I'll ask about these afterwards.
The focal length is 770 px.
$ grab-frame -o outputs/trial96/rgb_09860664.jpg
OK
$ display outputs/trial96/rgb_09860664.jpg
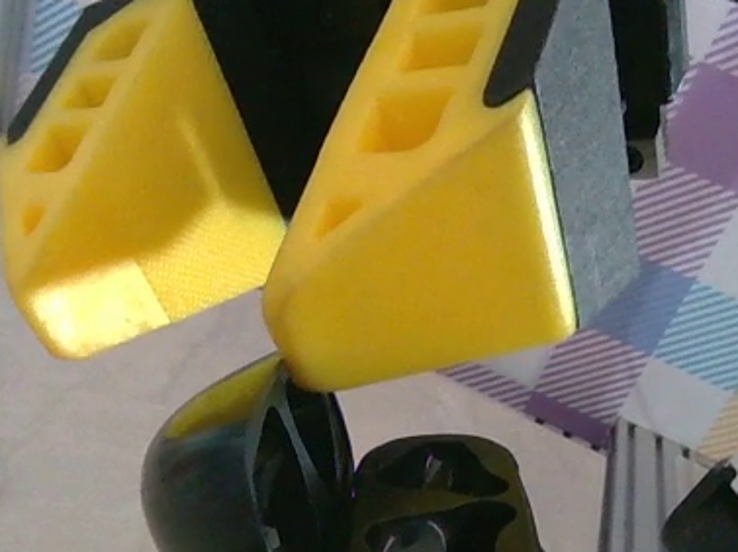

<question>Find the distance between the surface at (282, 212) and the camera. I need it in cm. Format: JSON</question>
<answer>{"result_cm": 15.6}</answer>
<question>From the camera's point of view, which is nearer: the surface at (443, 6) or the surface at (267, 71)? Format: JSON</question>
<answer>{"result": "surface at (443, 6)"}</answer>
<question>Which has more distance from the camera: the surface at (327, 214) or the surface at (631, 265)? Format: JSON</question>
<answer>{"result": "surface at (631, 265)"}</answer>
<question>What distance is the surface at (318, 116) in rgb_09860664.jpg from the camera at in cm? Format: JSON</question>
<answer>{"result_cm": 16.5}</answer>
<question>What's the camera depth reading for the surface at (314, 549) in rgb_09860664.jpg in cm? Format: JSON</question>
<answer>{"result_cm": 7.3}</answer>
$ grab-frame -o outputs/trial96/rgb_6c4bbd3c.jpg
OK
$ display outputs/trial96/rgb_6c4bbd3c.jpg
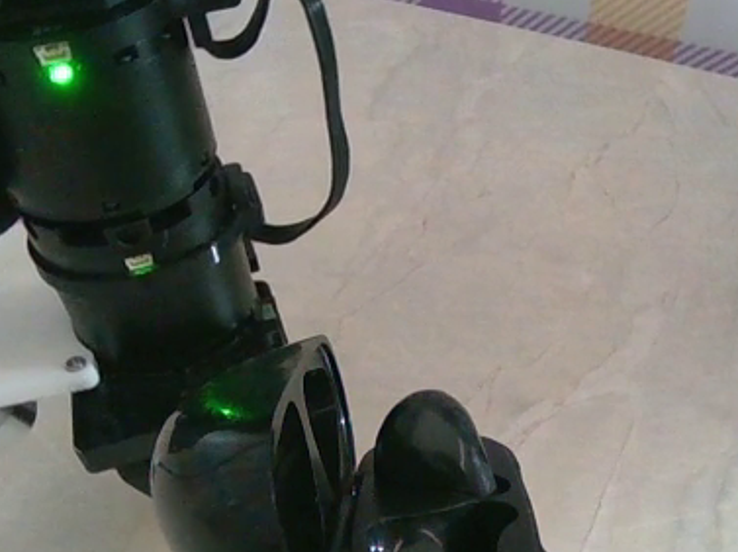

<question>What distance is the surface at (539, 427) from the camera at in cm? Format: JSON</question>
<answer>{"result_cm": 34.5}</answer>
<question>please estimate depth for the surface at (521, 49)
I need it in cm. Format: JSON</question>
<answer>{"result_cm": 65.7}</answer>
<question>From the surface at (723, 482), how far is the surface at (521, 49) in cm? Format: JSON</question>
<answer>{"result_cm": 44.2}</answer>
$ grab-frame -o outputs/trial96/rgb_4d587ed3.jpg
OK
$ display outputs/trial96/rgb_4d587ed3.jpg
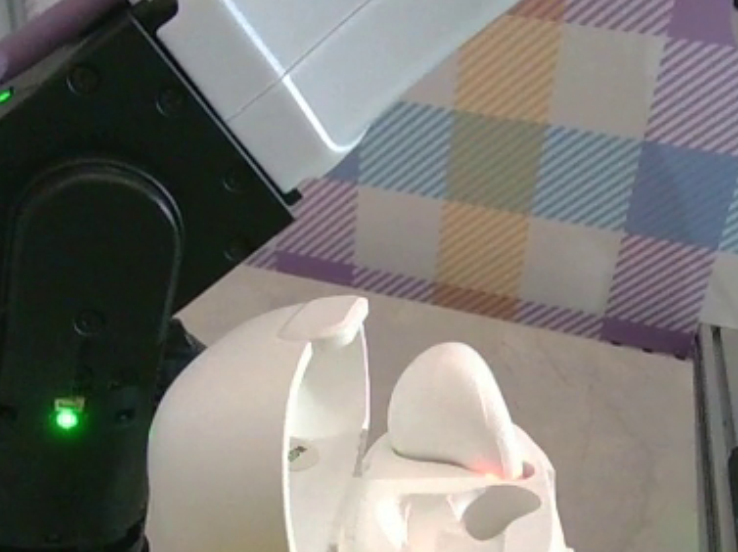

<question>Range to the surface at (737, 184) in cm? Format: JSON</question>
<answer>{"result_cm": 66.0}</answer>
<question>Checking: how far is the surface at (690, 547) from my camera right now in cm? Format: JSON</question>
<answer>{"result_cm": 43.6}</answer>
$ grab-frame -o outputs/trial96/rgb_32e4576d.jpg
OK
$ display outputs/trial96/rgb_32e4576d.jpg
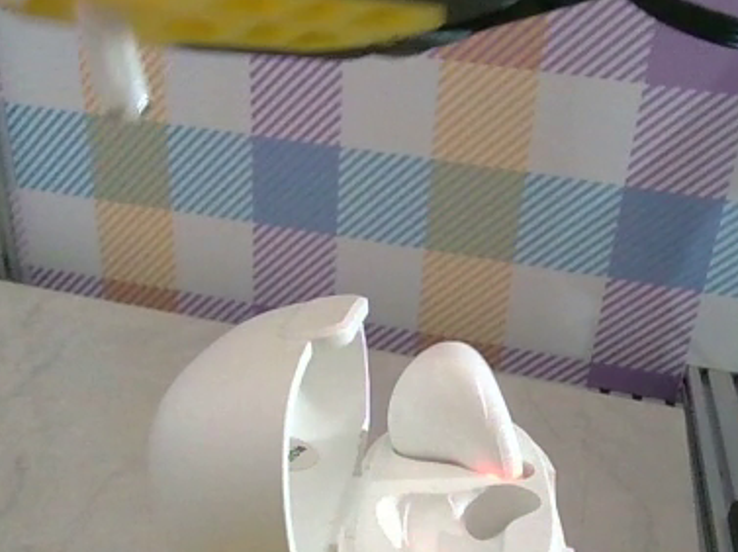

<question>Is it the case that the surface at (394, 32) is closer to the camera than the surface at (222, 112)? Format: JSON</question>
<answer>{"result": true}</answer>
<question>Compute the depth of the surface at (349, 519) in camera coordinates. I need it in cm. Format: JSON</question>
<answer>{"result_cm": 6.8}</answer>
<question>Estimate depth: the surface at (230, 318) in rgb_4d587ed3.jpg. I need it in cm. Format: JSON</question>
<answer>{"result_cm": 66.6}</answer>
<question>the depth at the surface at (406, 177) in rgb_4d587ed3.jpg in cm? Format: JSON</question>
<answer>{"result_cm": 76.4}</answer>
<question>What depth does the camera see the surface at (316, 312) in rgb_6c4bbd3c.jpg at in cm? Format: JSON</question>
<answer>{"result_cm": 40.8}</answer>
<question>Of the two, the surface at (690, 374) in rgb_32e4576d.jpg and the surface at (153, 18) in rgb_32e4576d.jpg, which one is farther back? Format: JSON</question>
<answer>{"result": "surface at (690, 374) in rgb_32e4576d.jpg"}</answer>
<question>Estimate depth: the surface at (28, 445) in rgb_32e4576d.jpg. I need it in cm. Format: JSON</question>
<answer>{"result_cm": 55.5}</answer>
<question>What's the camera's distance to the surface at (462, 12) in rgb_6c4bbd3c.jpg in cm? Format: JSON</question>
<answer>{"result_cm": 80.0}</answer>
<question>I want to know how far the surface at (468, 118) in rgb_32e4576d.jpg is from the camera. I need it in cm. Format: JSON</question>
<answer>{"result_cm": 69.1}</answer>
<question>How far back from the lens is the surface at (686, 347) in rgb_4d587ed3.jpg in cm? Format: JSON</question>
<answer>{"result_cm": 72.7}</answer>
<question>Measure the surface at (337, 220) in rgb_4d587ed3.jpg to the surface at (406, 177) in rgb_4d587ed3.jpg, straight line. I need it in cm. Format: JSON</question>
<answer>{"result_cm": 9.0}</answer>
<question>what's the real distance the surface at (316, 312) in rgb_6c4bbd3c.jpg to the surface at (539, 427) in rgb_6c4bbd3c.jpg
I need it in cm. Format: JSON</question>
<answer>{"result_cm": 13.3}</answer>
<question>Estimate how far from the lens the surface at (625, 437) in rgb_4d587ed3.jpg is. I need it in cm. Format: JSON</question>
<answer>{"result_cm": 53.6}</answer>
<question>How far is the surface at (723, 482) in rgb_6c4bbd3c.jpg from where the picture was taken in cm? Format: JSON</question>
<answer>{"result_cm": 31.8}</answer>
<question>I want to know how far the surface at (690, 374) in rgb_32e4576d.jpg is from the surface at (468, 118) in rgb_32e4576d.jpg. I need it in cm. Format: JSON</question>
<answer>{"result_cm": 31.5}</answer>
